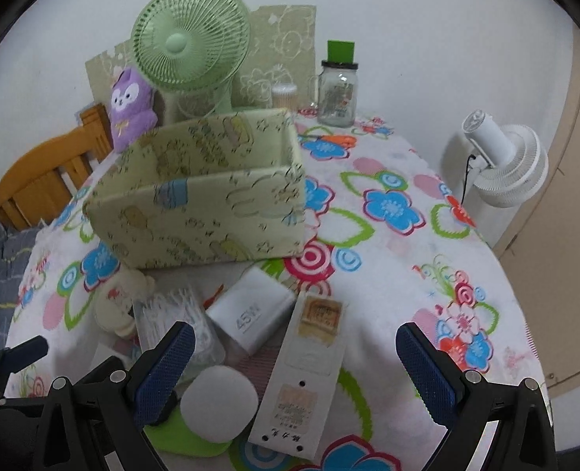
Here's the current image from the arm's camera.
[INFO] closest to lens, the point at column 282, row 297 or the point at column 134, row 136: The point at column 282, row 297
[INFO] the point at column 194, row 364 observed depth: 144 millimeters
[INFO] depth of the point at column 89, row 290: 208 millimeters
